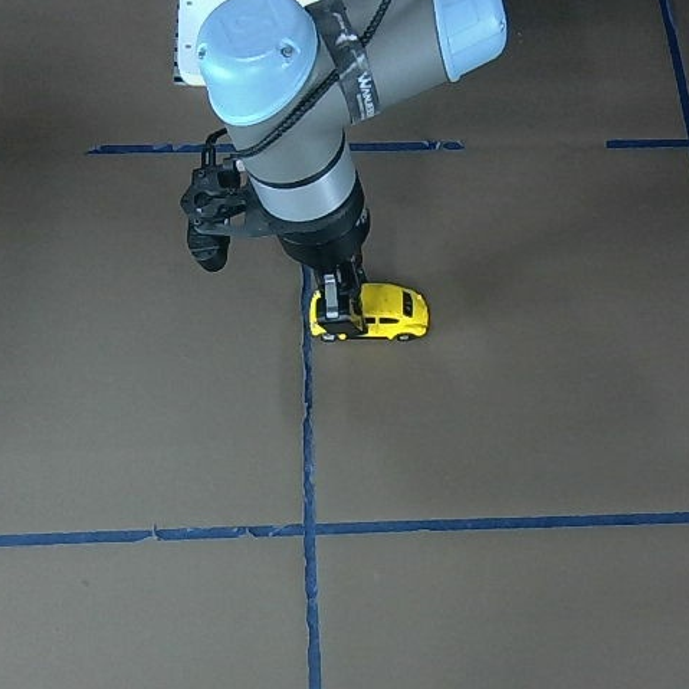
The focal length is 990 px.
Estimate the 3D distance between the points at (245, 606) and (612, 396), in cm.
37.5
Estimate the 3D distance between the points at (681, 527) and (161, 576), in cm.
43.9
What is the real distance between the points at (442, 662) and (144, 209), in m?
0.513
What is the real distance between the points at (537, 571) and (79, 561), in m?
0.377
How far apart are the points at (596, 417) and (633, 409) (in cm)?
3.6
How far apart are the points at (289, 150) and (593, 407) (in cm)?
38.4
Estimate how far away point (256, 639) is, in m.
0.795
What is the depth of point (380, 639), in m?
0.801
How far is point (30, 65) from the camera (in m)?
1.021
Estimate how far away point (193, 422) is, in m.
0.874
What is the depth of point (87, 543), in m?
0.817
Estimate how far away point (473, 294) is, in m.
0.933
